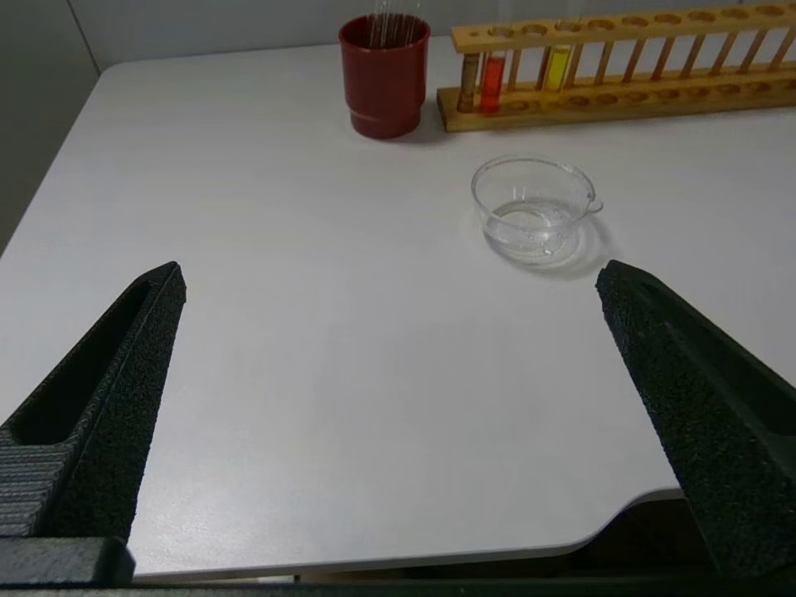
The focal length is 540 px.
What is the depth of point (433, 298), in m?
0.374
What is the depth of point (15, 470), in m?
0.070
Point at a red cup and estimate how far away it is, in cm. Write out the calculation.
Position in the image: (385, 69)
Endpoints: (343, 76), (425, 76)
Apparent size = 425 - 343 = 82 px
Real size ≈ 7.5 cm
Distance = focal length · real size / apparent size = 540 · 7.5 / 82 = 49.4 cm
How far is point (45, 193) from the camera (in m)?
0.491
